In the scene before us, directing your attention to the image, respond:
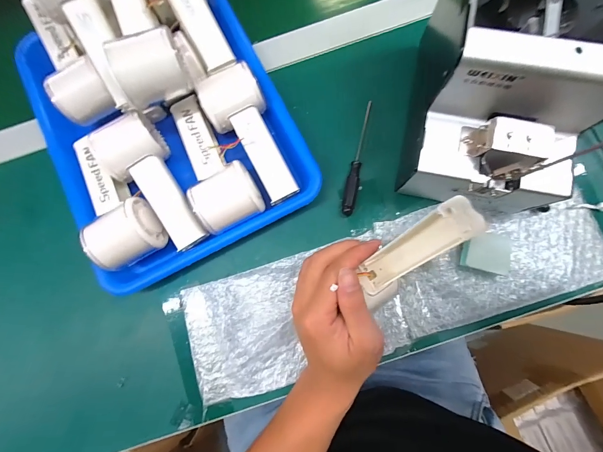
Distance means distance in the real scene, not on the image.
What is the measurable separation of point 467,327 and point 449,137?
0.624ft

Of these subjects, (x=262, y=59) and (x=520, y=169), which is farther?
(x=262, y=59)

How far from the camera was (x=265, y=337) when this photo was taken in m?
0.31

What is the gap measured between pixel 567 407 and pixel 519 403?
0.29m

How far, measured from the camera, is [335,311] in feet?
0.79

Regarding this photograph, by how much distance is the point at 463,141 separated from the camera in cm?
25.6

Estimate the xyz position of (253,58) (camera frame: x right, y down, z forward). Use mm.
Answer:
(-53, -188, 340)

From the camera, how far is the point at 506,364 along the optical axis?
35.32 inches

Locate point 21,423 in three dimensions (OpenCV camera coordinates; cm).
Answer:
(-31.2, 22.0, 33.9)

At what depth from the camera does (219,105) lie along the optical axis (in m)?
0.31

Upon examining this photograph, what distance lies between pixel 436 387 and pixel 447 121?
353 mm

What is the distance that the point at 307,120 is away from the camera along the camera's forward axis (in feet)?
1.17

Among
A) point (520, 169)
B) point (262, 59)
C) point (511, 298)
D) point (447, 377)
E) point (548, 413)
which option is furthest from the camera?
point (548, 413)

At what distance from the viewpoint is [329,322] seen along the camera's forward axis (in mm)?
238

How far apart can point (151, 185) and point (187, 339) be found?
0.17m

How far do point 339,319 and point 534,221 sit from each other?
239 mm

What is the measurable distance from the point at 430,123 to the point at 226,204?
20.1cm

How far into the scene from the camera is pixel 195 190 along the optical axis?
294 mm

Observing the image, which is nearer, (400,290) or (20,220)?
(400,290)

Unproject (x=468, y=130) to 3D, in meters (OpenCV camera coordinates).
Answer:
(0.142, -0.081, 0.258)

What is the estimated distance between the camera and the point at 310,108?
355mm

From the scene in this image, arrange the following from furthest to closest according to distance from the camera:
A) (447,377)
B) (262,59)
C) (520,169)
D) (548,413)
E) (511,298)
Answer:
(548,413), (447,377), (262,59), (511,298), (520,169)

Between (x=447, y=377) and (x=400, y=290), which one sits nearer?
(x=400, y=290)
